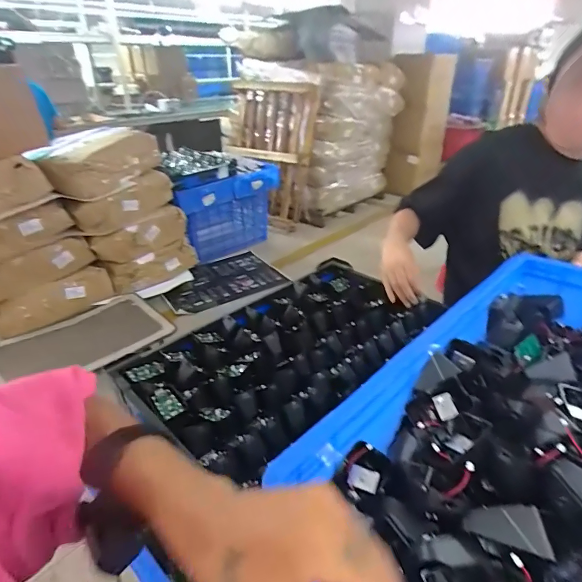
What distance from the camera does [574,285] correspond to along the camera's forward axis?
678mm

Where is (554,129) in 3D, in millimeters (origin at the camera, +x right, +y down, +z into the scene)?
(550, -336, 826)

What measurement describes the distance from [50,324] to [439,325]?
6.062ft

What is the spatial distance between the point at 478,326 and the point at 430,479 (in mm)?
306

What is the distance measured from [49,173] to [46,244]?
0.32 metres

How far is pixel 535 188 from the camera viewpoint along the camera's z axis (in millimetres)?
943

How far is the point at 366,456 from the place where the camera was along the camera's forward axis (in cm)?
39.7

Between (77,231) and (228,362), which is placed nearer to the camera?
(228,362)

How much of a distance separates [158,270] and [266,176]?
0.96 metres

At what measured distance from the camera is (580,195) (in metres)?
0.94

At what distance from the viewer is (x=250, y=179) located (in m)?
2.55

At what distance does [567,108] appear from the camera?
781 millimetres

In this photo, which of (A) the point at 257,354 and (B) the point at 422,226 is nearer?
(A) the point at 257,354

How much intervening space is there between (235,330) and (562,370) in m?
0.55

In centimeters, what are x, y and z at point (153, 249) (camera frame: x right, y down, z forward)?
(-79.0, -24.1, 227.5)

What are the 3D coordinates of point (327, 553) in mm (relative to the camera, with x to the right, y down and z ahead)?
(18, 127, 192)

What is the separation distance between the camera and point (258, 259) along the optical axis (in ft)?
8.98

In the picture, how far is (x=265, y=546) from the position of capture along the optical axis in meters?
0.20

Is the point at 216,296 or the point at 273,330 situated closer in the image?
the point at 273,330

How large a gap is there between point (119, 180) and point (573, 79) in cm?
188.8

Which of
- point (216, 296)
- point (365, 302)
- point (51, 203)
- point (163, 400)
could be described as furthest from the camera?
point (216, 296)

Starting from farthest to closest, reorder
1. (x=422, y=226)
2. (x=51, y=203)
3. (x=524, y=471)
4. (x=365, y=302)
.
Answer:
(x=51, y=203), (x=422, y=226), (x=365, y=302), (x=524, y=471)

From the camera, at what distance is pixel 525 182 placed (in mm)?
932
